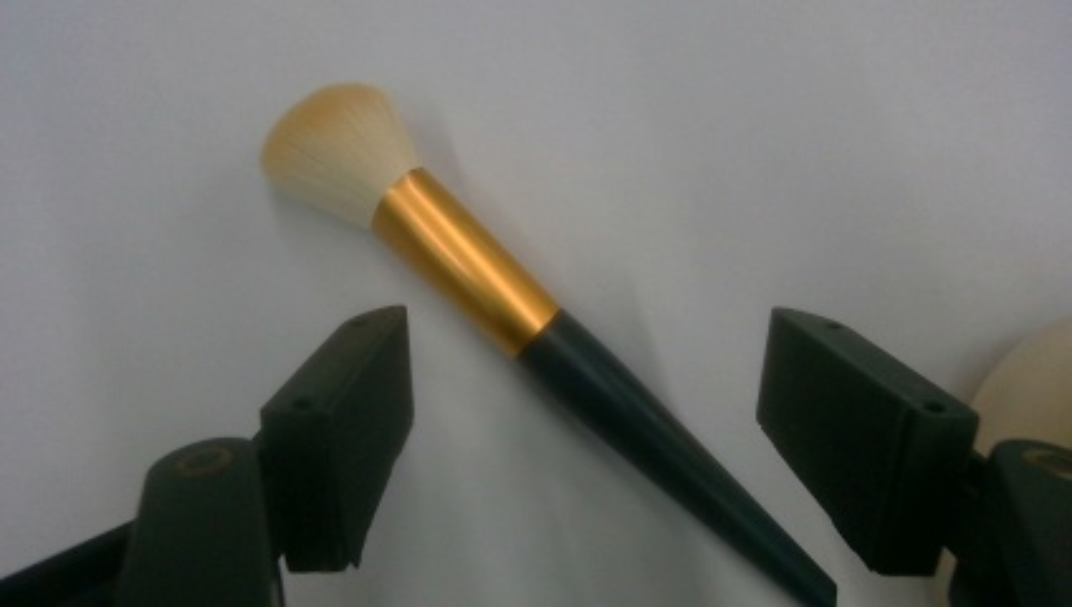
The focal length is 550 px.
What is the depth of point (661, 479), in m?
0.12
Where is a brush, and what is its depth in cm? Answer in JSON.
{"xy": [340, 163], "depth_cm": 11.9}
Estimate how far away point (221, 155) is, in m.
0.14
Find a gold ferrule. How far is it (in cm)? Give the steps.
Location: (426, 226)
Edge pixels: (389, 189), (535, 336)
Apparent size = √((535 - 389)² + (336 - 189)²) = 207 px
True size ≈ 4.6 cm
Distance = focal length × true size / apparent size = 550 × 4.6 / 207 = 12.2 cm
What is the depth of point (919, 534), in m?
0.07
